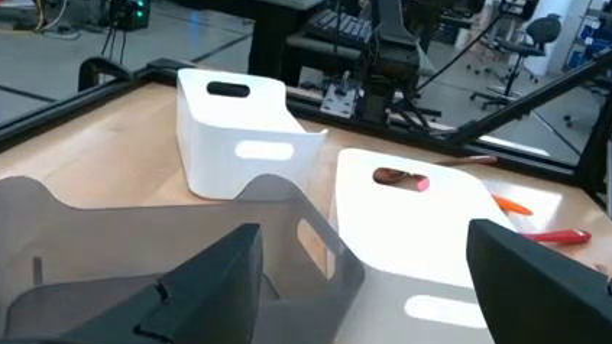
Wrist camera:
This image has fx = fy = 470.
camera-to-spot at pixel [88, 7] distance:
4.409 metres
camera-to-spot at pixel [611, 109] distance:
0.689 metres
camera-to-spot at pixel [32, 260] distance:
0.306 metres
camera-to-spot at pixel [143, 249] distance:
0.340 metres
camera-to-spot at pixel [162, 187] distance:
0.470 metres
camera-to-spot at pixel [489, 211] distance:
0.401 metres
